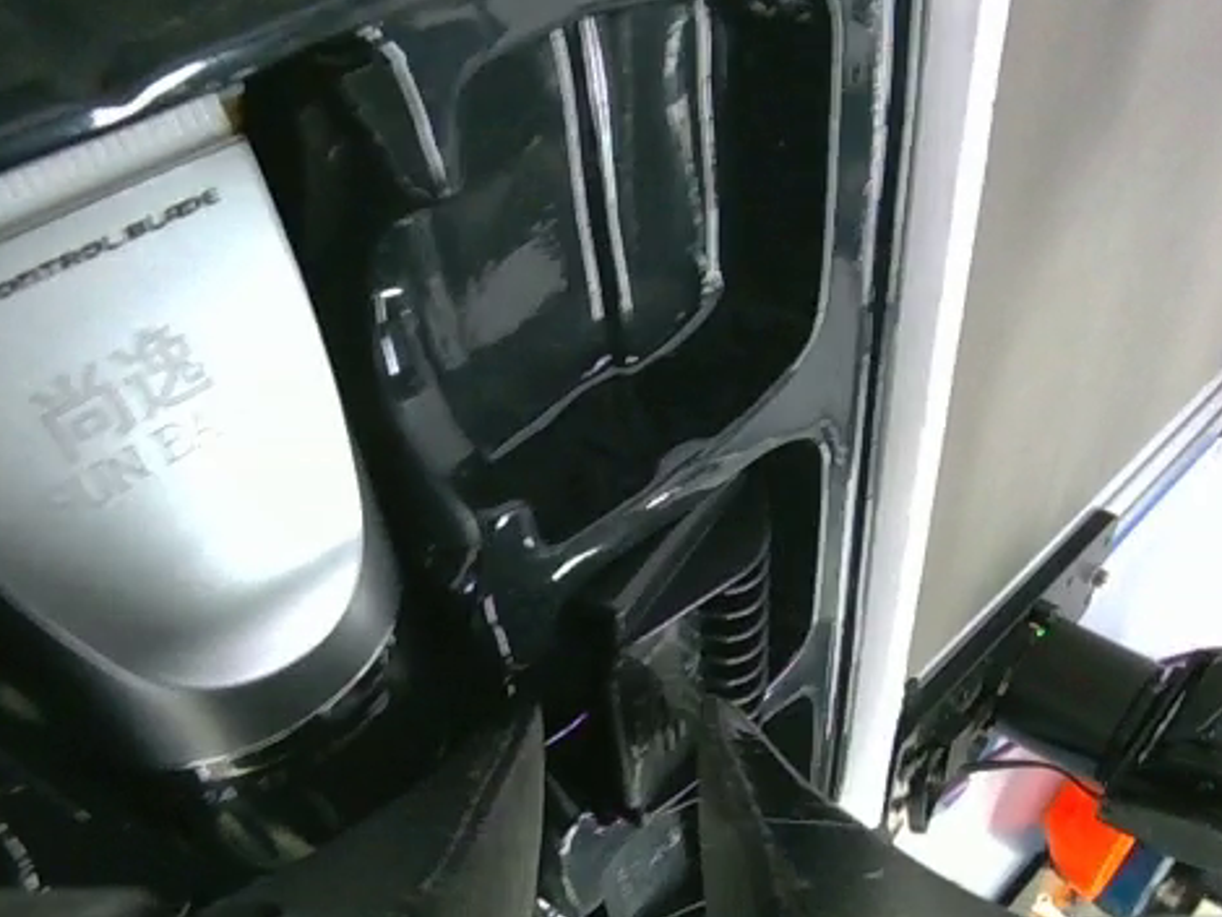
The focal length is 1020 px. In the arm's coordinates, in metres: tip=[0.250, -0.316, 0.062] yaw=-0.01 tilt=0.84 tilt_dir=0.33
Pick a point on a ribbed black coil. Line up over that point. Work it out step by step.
Ribbed black coil: pixel (736, 621)
Spot straight below the gripper: (611, 726)
Offset right in the picture ≈ 0.023 m
Offset up in the picture ≈ 0.009 m
Picture right, in the arm's axes = (cos(yaw), sin(yaw)) = (cos(-0.01), sin(-0.01)) = (1.000, -0.010)
Picture up, in the arm's axes = (-sin(yaw), cos(yaw)) = (0.010, 1.000)
Move = offset right × picture right + offset up × picture up = 0.023 × (1.000, -0.010) + 0.009 × (0.010, 1.000) = (0.023, 0.009) m
Target = tip + move = (0.250, -0.316) + (0.023, 0.009) = (0.273, -0.307) m
Distance to move = √(0.023² + 0.009²) = 0.025 m
Lined up before the move (within 0.02 m)? 0.025 ≥ 0.02, so no
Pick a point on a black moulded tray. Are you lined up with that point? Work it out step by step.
Black moulded tray: pixel (670, 204)
Spot straight below the gripper: (611, 726)
Offset right in the picture ≈ 0.015 m
Offset up in the picture ≈ 0.070 m
Picture right, in the arm's axes = (cos(yaw), sin(yaw)) = (cos(-0.01), sin(-0.01)) = (1.000, -0.010)
Picture up, in the arm's axes = (-sin(yaw), cos(yaw)) = (0.010, 1.000)
Move = offset right × picture right + offset up × picture up = 0.015 × (1.000, -0.010) + 0.070 × (0.010, 1.000) = (0.016, 0.070) m
Target = tip + move = (0.250, -0.316) + (0.016, 0.070) = (0.266, -0.246) m
Distance to move = √(0.016² + 0.070²) = 0.072 m
Lined up (within 0.02 m)? 0.072 ≥ 0.02, so no
